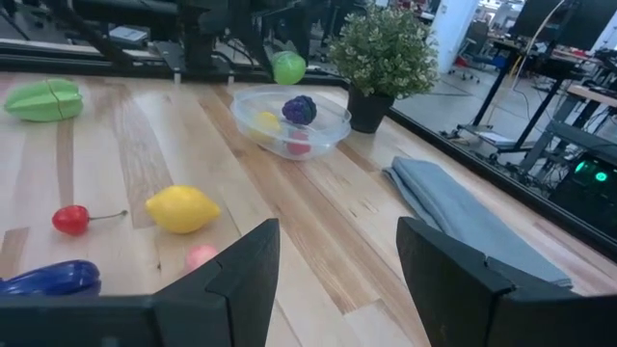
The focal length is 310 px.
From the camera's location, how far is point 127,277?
239 millimetres

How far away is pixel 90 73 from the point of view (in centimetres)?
53.0

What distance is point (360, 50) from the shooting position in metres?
0.49

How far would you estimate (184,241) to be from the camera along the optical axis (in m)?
0.28

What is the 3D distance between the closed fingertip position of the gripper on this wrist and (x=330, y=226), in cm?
23.8

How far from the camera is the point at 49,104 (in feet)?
1.23

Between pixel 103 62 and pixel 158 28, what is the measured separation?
29.3 centimetres

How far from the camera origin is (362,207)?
38.9cm

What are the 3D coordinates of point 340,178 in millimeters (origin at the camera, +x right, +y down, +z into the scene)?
(42, 5, 434)

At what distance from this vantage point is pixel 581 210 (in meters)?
2.29

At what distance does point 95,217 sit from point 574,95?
350.0 centimetres

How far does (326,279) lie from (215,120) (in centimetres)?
32.9

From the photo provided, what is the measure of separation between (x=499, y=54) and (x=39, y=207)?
3840mm

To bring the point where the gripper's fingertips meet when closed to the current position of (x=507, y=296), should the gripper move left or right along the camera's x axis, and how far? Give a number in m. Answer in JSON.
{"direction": "right", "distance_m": 0.025}

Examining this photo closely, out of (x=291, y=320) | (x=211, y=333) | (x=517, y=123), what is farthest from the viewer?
(x=517, y=123)

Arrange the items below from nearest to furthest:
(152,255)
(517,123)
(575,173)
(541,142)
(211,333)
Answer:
(211,333)
(152,255)
(575,173)
(541,142)
(517,123)

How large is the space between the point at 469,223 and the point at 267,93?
0.37 metres

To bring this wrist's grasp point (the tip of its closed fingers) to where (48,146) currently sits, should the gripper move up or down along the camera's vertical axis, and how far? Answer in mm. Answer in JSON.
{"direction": "up", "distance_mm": 52}

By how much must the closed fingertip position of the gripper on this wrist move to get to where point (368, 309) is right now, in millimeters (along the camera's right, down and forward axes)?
(39, 95, 155)

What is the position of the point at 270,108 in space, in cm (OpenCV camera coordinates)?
(-6.9, -11.6, 54.3)

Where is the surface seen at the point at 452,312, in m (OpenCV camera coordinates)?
(0.033, 0.032, 0.073)

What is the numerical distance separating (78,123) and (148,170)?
139mm

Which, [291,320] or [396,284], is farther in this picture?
[396,284]

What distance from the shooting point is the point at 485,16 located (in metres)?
4.00

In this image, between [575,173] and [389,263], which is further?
[575,173]

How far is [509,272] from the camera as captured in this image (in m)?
0.07

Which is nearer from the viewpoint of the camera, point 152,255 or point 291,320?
point 291,320
